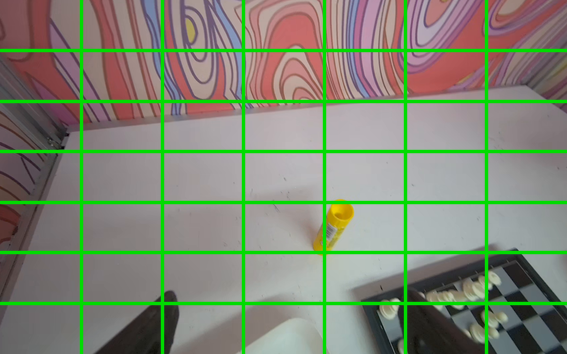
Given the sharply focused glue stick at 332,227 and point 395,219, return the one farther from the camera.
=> point 395,219
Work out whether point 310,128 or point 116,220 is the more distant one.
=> The farther one is point 310,128.
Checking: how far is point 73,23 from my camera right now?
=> 323 millimetres from the camera.
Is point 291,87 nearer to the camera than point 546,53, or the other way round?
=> The closer one is point 291,87.
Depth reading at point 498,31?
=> The depth is 521 millimetres.
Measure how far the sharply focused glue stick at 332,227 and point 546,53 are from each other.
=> Around 860 millimetres.
